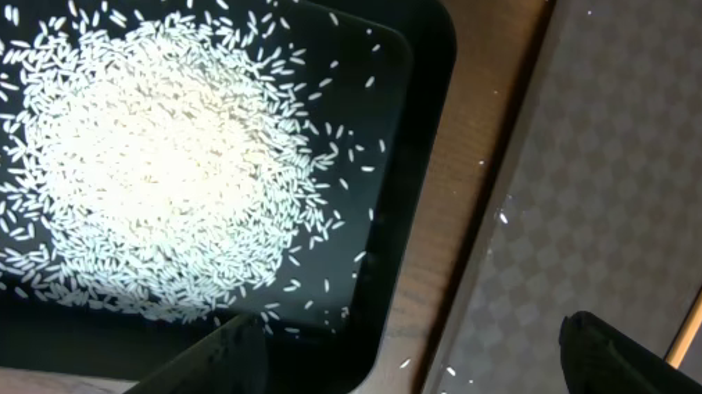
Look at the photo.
Q: how much further forward from fingertips to the black tray at (25, 335)
A: 73 millimeters
Q: Lateral shift needed to align the end effector with the black tray at (25, 335)?
A: 167 millimeters to the left
